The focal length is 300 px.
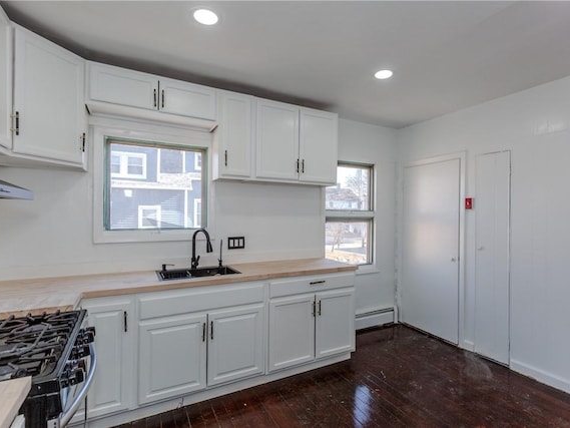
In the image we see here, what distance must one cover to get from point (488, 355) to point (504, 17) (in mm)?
2895

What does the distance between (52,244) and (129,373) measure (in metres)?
1.11

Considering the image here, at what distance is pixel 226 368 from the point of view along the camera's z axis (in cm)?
233

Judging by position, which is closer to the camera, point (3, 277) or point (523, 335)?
point (3, 277)

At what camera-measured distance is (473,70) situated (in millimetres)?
2332

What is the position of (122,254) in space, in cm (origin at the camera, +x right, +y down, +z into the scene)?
(-131, 33, 252)

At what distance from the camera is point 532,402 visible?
2.21 metres

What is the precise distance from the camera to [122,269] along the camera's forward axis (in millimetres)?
2512

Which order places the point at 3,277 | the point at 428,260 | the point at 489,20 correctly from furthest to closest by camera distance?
the point at 428,260 → the point at 3,277 → the point at 489,20

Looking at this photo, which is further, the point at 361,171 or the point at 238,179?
the point at 361,171

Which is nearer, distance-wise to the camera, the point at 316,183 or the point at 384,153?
the point at 316,183

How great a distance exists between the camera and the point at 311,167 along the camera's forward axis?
3.01 meters

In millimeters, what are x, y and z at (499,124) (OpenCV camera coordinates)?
(2087, -867, 2852)

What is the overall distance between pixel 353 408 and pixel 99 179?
2.59 m

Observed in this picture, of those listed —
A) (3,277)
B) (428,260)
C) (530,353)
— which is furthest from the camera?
(428,260)

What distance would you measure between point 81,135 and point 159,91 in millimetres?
635

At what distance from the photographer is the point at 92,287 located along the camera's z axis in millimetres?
2029

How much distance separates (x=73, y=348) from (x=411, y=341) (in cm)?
319

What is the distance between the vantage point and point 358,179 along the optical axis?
3.82 metres

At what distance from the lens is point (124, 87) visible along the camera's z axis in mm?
2263

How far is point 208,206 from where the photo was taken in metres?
2.85

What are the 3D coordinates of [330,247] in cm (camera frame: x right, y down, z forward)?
(55, 40, 363)

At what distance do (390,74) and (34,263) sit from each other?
3057 mm
